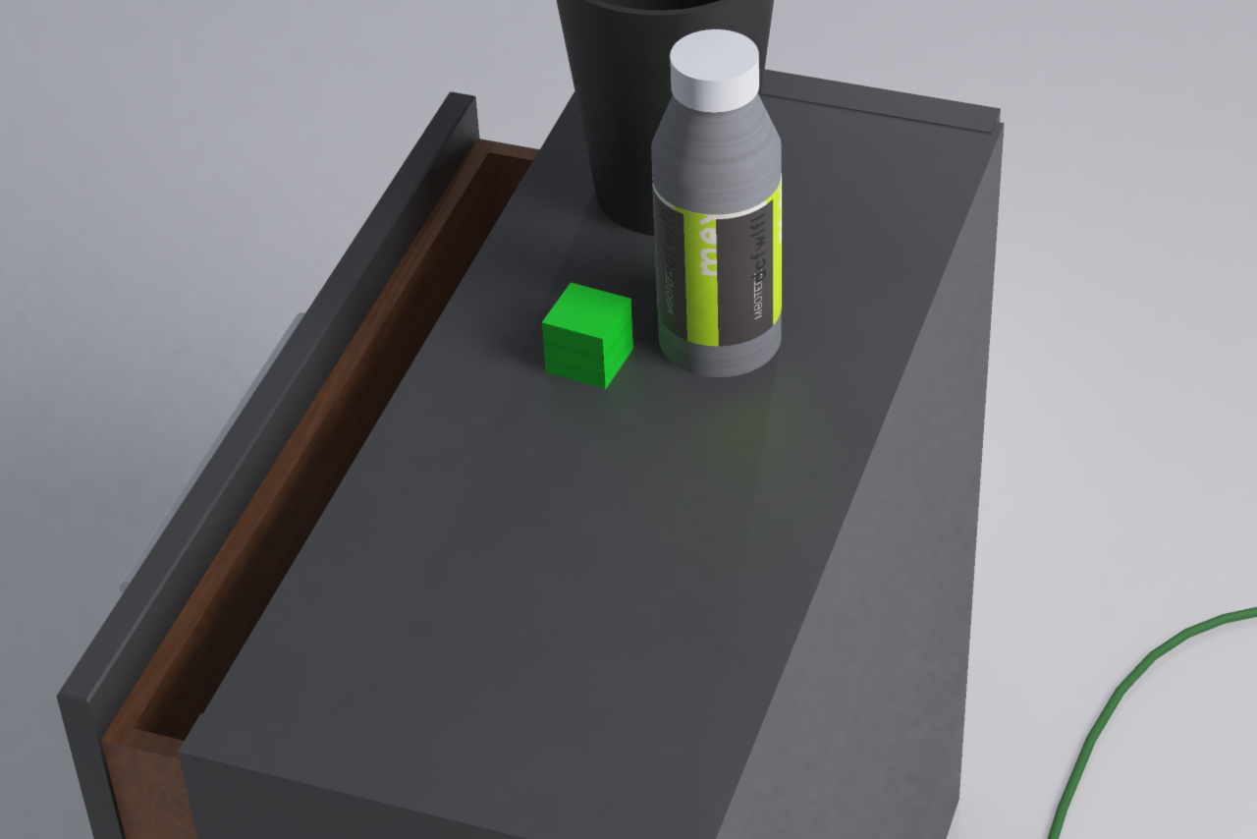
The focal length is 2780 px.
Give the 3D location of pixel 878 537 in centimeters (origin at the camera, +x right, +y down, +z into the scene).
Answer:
(9.2, 4.4, 102.5)

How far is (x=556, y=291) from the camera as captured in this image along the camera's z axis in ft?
3.44

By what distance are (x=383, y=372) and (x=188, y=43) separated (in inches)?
34.05

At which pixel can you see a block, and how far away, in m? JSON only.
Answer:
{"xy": [587, 335], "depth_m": 0.993}

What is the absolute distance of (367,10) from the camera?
194.0 cm

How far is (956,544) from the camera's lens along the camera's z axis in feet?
4.00

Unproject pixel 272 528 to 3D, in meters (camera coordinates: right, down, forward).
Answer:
(-0.132, 0.040, 1.033)

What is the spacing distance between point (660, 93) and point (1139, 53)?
36.37 inches

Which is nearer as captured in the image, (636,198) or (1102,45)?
(636,198)

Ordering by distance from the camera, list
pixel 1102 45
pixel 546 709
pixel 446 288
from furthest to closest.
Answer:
pixel 1102 45, pixel 446 288, pixel 546 709

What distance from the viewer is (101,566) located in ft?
5.07

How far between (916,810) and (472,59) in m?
0.79

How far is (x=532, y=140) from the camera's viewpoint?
182.1cm

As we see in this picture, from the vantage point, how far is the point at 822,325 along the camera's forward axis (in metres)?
1.03

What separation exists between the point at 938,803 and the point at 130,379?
0.59 m

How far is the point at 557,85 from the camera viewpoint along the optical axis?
1865 mm

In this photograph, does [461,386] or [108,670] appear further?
[461,386]

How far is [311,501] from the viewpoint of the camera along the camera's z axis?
106.6 cm
